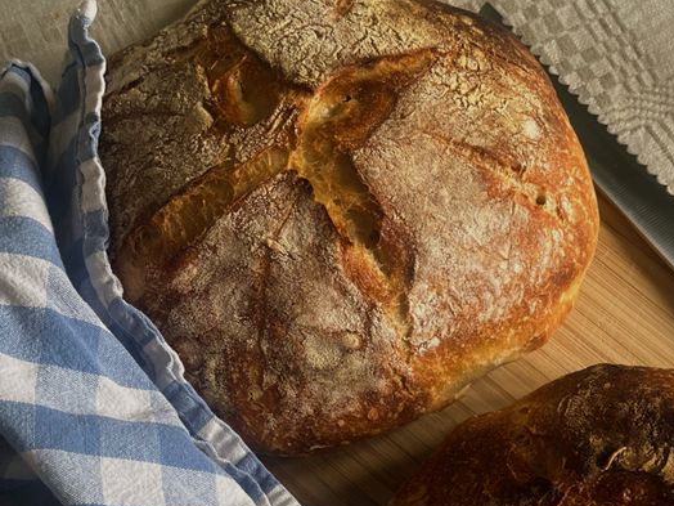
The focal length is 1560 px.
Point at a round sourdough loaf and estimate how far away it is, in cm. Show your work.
Position in the image: (340, 200)
Endpoints: (127, 49), (544, 339)
Size in pixels = √((544 − 127)² + (339 − 49)²) = 508 px
Real size ≈ 22.0 cm
Distance from the camera = focal length × real size / size in pixels = 1560 × 22.0 / 508 = 67.6 cm
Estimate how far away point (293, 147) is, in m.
0.674
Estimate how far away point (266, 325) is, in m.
0.666
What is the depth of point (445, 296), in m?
0.677
